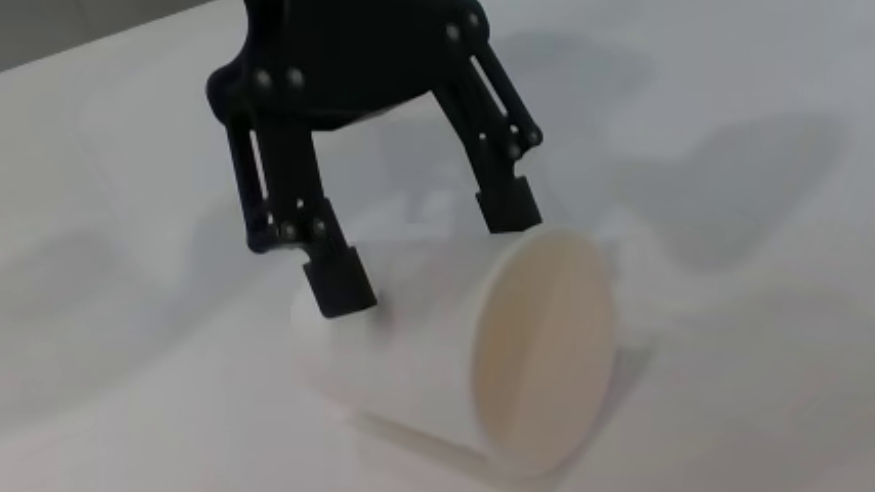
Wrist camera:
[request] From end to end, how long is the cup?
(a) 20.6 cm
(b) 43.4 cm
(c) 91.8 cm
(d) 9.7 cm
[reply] d
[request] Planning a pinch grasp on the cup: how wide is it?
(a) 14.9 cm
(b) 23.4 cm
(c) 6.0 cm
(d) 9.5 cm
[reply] c
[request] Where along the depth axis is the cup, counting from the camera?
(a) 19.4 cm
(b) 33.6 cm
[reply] b
